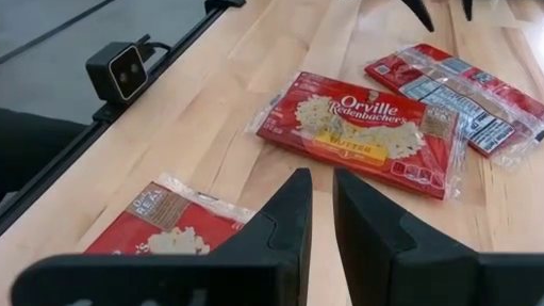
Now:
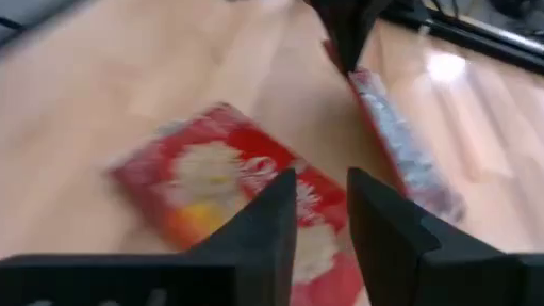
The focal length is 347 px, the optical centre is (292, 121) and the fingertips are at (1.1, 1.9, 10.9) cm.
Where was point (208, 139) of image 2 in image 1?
[305, 95]
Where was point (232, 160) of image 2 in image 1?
[328, 103]
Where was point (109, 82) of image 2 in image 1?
[230, 76]
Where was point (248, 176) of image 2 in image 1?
[344, 109]
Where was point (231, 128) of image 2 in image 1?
[317, 85]
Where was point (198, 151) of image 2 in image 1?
[303, 105]
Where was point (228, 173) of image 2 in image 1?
[329, 111]
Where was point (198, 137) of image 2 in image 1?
[298, 96]
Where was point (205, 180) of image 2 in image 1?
[317, 120]
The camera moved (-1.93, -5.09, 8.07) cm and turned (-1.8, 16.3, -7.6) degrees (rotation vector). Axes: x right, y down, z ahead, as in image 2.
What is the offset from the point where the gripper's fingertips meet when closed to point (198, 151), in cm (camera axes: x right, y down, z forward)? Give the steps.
In image 1: (303, 105)
Lens distortion: small
Corrected for the turn = (303, 105) rotated by (1.8, -16.3, 7.6) degrees = (205, 88)
Disparity in y = 88 - 151 = -63 px
Pixels from centre = 88 - 121 = -33 px
Depth = (focal length · move down - pixels from centre · move ahead) / disparity = (347 · (-5.09) - (-33) · 8.07) / (-63) = (-1766.23 - (-266.31)) / (-63) = -1499.92 / (-63) = 23.8 cm
Right of the camera = (x - centre x) · depth / focal length = (198 - 292) · 23.8 / 347 = -6.4 cm
Down from the camera = (y - centre y) · depth / focal length = (151 - 121) · 23.8 / 347 = 2.1 cm
From the fingertips = (right, down, depth) - fingertips = (-6.4, 2.1, 23.8) - (1.1, 1.9, 10.9) = (-7.5, 0.2, 12.9) cm
Between the fingers? no
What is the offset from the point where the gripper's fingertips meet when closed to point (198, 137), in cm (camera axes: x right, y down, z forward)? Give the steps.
In image 1: (298, 96)
Lens distortion: small
Corrected for the turn = (298, 96) rotated by (1.8, -16.3, 7.6) degrees = (201, 78)
Disparity in y = 78 - 137 = -59 px
Pixels from centre = 78 - 121 = -43 px
Depth = (focal length · move down - pixels from centre · move ahead) / disparity = (347 · (-5.09) - (-43) · 8.07) / (-59) = (-1766.23 - (-347.01)) / (-59) = -1419.22 / (-59) = 24.1 cm
Right of the camera = (x - centre x) · depth / focal length = (198 - 292) · 24.1 / 347 = -6.5 cm
Down from the camera = (y - centre y) · depth / focal length = (137 - 121) · 24.1 / 347 = 1.1 cm
From the fingertips = (right, down, depth) - fingertips = (-6.5, 1.1, 24.1) - (1.1, 1.9, 10.9) = (-7.6, -0.8, 13.2) cm
Between the fingers? no
